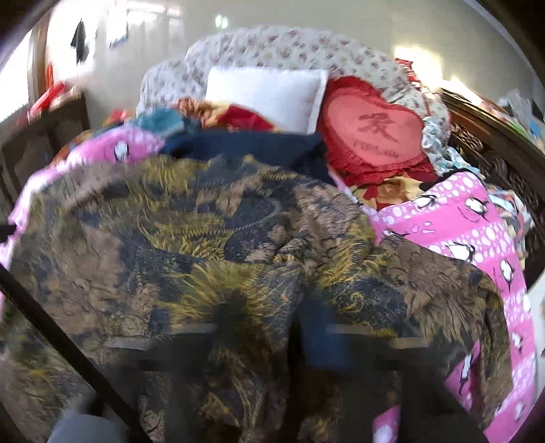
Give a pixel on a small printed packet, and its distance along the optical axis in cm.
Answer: No small printed packet visible.
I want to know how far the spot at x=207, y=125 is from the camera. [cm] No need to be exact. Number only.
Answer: 50
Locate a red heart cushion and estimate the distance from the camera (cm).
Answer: x=374, y=129, 49 centimeters
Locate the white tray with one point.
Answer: Not visible.
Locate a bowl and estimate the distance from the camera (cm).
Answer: Can't see any bowl.
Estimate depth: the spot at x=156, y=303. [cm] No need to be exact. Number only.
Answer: 12
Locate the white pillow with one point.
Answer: x=266, y=91
